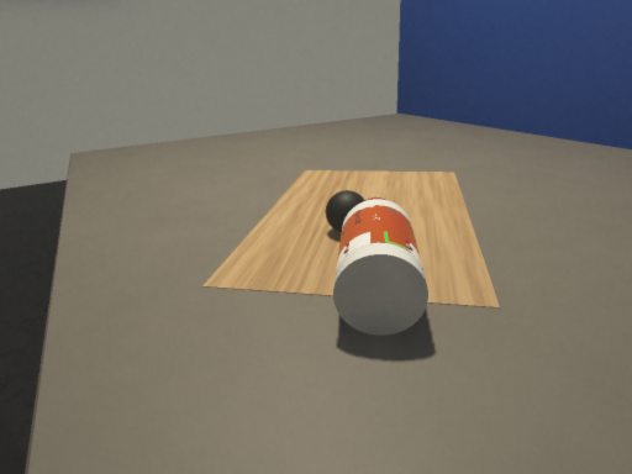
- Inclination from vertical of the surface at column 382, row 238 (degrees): 87
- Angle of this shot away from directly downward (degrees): 67
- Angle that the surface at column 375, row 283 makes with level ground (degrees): 90
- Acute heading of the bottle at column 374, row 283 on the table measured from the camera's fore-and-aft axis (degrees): 7
